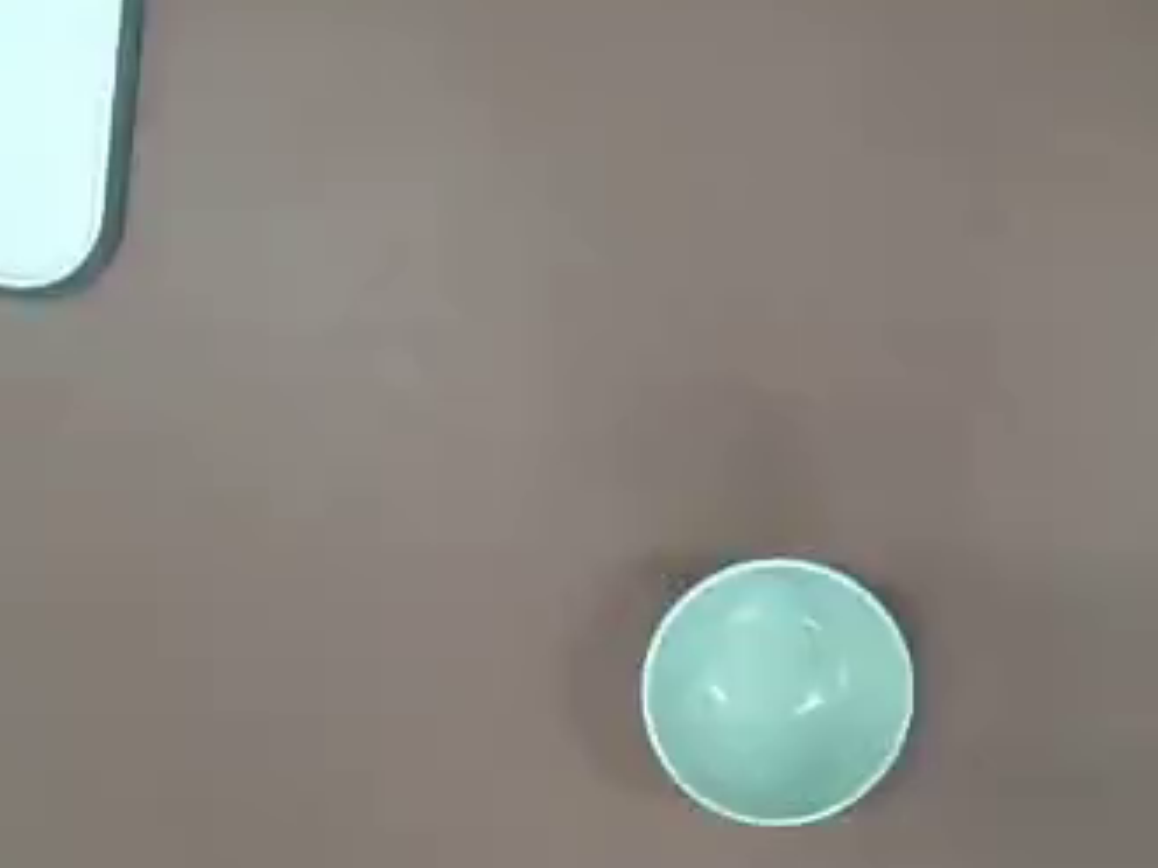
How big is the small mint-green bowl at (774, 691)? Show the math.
True size ≈ 12.4 cm
Edge pixels: (641, 691), (914, 691)
Apparent size = 914 - 641 = 273 px
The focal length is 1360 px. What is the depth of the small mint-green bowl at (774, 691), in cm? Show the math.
Depth = focal length × true size / apparent size = 1360 × 12.4 / 273 = 61.8 cm
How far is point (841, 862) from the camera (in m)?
0.665
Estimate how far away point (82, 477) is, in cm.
64.4
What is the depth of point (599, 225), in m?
0.633
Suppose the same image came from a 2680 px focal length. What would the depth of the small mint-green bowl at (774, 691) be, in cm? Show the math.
Depth = focal length × true size / apparent size = 2680 × 12.4 / 273 = 121.7 cm
